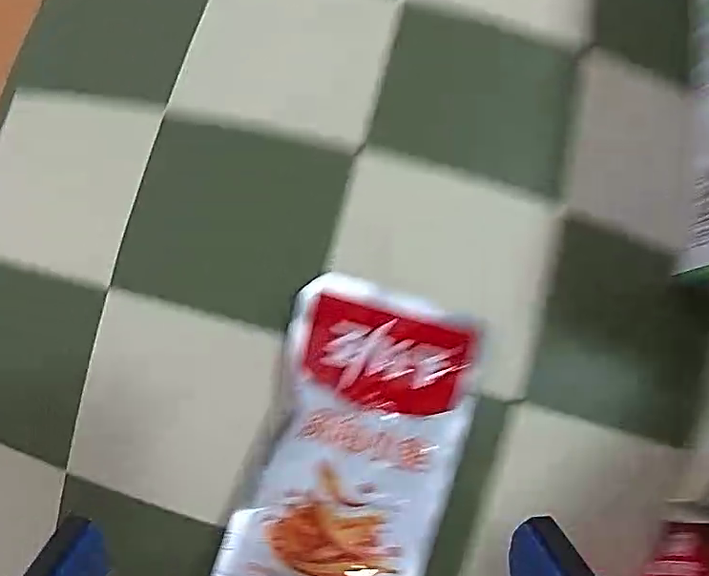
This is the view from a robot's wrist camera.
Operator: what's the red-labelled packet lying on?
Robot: It's lying on a green and cream checkered surface.
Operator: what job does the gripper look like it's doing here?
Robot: Reaching to pick up a packet
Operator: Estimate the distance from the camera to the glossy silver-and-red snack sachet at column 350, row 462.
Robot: 7.8 in
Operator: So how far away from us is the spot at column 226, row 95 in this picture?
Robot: 8.6 in
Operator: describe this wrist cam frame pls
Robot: A blurry close-up of a checkered surface with a packaged item between two blue-and-black gripper tips, plus parts of other items at the right edge.
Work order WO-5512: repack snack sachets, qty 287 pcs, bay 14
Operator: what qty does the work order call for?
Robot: The work order calls for 287 pcs.
